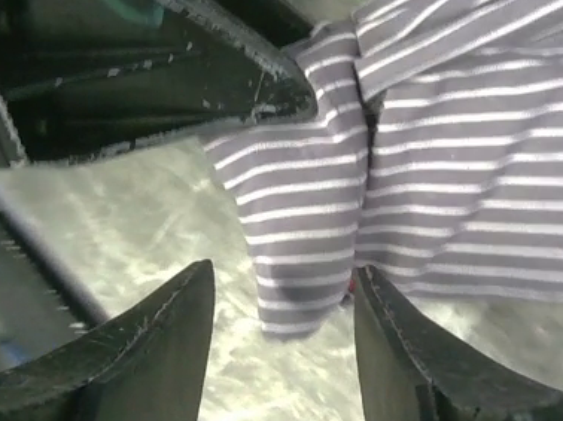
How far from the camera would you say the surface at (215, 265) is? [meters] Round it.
Roughly 0.24 meters.
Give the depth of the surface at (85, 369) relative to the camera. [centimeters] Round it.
Roughly 8 centimeters.
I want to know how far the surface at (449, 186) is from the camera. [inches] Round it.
Roughly 6 inches.
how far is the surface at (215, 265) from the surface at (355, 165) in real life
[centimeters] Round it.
Roughly 10 centimeters.
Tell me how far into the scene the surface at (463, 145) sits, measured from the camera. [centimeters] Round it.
Roughly 15 centimeters.
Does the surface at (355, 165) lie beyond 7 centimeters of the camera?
Yep.
